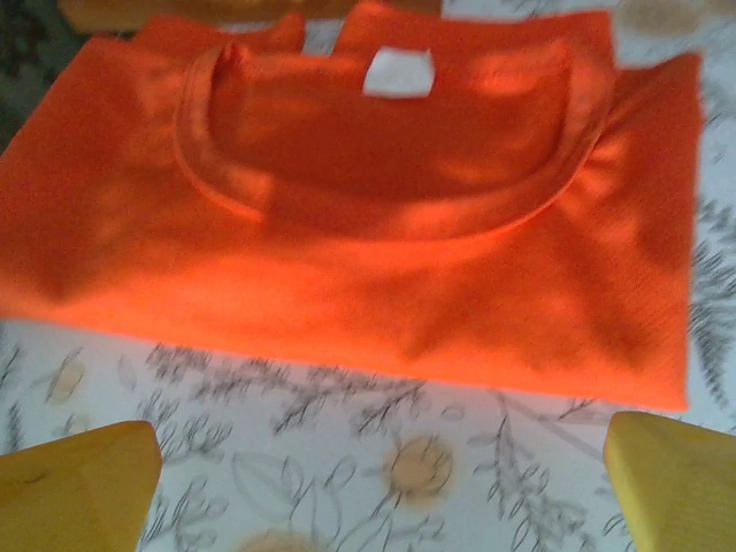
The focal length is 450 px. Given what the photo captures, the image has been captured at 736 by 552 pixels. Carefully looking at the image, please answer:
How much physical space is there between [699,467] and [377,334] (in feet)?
0.28

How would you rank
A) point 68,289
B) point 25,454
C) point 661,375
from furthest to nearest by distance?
point 68,289, point 661,375, point 25,454

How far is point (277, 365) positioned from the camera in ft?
0.52

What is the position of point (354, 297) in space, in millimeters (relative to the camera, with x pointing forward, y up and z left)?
(139, -6, 5)

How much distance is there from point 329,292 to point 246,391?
0.05 metres

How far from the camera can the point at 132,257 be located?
5.91 inches

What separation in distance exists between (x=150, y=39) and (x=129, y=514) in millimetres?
215

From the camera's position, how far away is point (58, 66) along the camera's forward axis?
0.29 metres

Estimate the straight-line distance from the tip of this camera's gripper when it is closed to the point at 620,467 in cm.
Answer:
4.8

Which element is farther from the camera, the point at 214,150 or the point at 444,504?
the point at 214,150

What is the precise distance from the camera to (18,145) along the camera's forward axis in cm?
17.0

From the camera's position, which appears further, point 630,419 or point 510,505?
point 510,505

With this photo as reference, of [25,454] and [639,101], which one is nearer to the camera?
[25,454]

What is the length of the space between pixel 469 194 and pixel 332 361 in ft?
0.23

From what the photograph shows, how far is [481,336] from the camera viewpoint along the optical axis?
0.13 meters

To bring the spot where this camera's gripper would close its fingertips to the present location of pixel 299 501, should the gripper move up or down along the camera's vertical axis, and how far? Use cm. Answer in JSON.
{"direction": "down", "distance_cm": 3.5}

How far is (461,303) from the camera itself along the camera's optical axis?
0.449 feet

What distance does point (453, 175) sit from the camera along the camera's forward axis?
0.15 metres

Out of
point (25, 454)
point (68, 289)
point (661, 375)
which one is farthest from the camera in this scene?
point (68, 289)

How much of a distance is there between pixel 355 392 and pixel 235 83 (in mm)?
140

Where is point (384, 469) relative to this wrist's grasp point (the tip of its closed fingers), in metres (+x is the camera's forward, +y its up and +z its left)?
(0.046, -0.026, -0.002)

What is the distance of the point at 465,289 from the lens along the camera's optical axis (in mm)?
138

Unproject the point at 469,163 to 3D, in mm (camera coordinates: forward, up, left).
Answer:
(151, 38, -33)

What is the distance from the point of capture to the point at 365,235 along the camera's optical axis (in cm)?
14.0

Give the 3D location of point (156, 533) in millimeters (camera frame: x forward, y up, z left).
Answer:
(136, -79, 66)

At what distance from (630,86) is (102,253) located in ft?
0.64

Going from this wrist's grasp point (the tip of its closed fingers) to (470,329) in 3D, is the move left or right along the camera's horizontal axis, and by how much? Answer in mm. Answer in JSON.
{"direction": "right", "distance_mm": 28}
